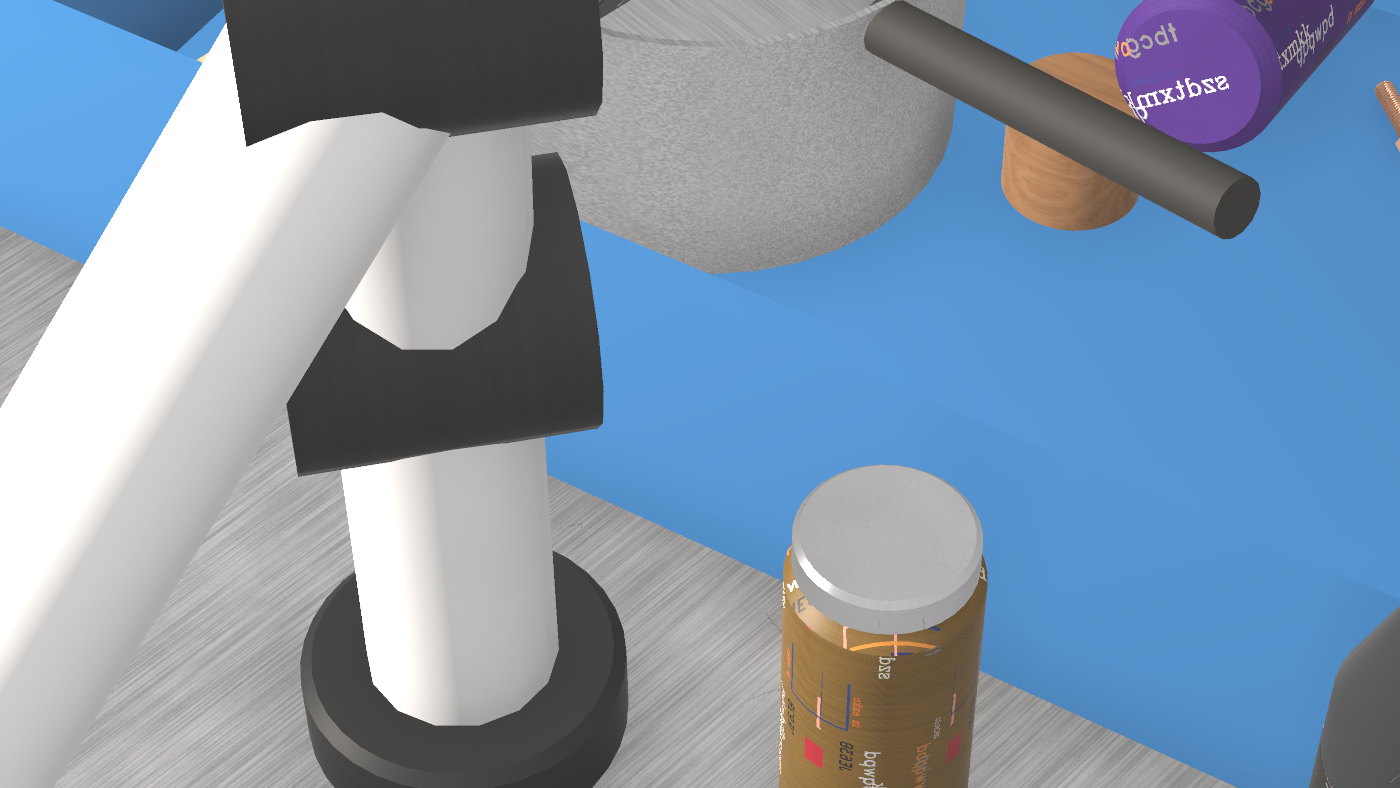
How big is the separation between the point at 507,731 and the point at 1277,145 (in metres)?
0.423

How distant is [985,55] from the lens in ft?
3.429

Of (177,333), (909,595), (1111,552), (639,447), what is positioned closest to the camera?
(177,333)

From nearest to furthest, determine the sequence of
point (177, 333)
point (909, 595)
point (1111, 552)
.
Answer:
point (177, 333) < point (909, 595) < point (1111, 552)

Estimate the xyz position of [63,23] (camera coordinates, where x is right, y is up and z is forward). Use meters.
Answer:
(-0.225, 0.131, 1.071)

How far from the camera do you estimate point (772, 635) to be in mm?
1035

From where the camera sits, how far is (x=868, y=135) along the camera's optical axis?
1.122m

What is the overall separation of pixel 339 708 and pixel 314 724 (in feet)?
0.035

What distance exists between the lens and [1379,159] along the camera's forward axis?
1.190 metres

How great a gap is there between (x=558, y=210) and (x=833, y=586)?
0.136m

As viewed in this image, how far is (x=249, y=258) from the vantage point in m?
0.738

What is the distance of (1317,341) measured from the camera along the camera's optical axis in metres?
1.123

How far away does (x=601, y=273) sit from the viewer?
3.252 feet

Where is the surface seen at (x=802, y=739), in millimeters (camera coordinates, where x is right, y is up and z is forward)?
(32, -106, 934)

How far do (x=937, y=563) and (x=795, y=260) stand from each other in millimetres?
290

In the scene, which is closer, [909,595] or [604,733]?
[909,595]

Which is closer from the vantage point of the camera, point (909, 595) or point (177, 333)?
point (177, 333)

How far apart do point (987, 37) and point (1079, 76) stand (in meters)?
0.090

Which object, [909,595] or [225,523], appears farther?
[225,523]

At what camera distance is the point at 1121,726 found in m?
1.002

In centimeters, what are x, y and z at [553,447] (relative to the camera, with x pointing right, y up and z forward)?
(-5.2, -1.9, 107.2)

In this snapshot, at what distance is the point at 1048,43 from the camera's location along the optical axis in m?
1.238

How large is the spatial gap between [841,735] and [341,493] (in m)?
0.245
